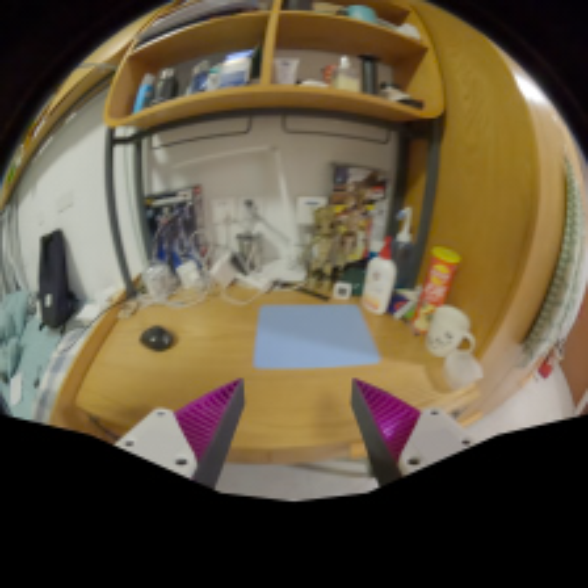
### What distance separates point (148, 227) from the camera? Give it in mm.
Somewhere near 629 millimeters.

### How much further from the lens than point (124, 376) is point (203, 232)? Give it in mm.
It's 338 millimeters farther away.

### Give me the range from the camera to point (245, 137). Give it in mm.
Looks like 585 millimeters.

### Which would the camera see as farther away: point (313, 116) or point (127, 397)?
Point (313, 116).

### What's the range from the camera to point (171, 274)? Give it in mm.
It's roughly 732 millimeters from the lens.

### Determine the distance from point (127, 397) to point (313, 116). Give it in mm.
I get 796 millimeters.

